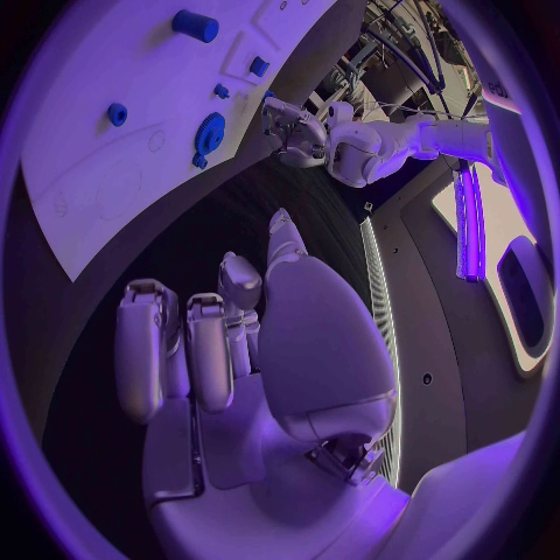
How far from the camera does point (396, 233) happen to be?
1.878 m

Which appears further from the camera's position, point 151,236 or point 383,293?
point 383,293

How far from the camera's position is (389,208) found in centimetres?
223.1

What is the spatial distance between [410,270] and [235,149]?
203.7cm

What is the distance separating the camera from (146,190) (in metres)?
0.161

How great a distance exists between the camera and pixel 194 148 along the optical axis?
20.3 cm

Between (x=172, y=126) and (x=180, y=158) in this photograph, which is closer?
(x=172, y=126)

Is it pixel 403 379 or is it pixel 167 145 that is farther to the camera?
pixel 403 379

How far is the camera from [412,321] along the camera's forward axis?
1187 millimetres

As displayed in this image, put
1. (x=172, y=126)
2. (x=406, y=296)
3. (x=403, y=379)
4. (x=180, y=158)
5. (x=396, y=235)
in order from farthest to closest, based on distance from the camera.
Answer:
(x=396, y=235) → (x=406, y=296) → (x=403, y=379) → (x=180, y=158) → (x=172, y=126)

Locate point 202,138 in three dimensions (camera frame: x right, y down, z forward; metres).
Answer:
(-0.110, -0.170, 0.186)

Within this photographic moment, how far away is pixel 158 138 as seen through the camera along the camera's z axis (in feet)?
0.406

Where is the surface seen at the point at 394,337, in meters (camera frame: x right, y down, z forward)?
(1.197, 0.468, 1.267)

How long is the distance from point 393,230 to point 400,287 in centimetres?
89.4

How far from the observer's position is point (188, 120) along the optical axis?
14.8cm

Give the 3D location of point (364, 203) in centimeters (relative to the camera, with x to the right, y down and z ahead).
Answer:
(159.7, -108.8, 243.0)

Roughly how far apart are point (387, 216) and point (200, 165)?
291.2cm

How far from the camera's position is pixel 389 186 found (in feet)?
7.296

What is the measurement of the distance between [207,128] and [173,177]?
0.083 m

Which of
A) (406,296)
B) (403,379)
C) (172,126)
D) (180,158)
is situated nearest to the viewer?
(172,126)

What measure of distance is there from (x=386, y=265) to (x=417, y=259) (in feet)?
1.374

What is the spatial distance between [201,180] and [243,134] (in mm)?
135

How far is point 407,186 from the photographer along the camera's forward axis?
2.044 meters
